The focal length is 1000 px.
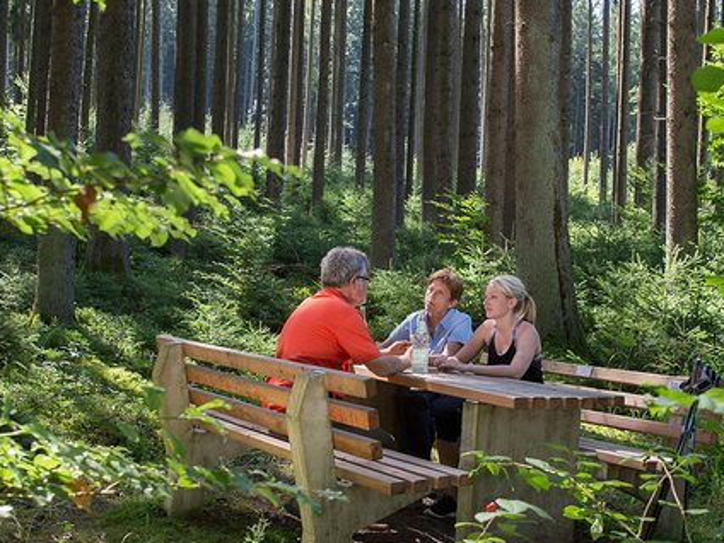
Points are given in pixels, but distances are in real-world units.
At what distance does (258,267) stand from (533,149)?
5.39 metres

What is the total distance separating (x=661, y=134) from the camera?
19.8 metres

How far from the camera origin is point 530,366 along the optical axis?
6.19m

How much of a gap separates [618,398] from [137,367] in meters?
6.21

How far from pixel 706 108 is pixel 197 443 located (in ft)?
13.4

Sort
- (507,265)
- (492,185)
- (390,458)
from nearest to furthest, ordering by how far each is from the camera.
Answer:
(390,458) → (507,265) → (492,185)

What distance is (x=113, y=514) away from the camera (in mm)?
5679

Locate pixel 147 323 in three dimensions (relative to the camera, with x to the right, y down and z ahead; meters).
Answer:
(-2.48, 0.61, 11.82)

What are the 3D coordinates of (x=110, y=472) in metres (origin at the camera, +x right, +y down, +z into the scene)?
(-0.47, 0.37, 1.89)

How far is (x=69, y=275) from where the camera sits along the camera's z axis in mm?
11029

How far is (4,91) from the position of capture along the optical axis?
83.9 ft

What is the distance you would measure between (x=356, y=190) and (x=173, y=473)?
23789 mm

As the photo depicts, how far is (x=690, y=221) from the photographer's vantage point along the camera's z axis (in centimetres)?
1181

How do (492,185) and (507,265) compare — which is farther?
(492,185)

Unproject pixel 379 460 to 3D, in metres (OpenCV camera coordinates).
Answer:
(0.09, 0.91, 4.78)

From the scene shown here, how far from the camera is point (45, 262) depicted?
1098 cm

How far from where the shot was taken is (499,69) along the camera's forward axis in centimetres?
1457

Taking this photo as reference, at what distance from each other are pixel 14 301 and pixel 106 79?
2.82 meters

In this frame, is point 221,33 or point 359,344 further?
point 221,33

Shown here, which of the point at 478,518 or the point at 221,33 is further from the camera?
the point at 221,33

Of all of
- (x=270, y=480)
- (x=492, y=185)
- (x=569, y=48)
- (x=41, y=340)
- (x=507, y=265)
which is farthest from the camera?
(x=569, y=48)

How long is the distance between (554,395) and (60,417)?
4.20 m

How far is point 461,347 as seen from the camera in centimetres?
655
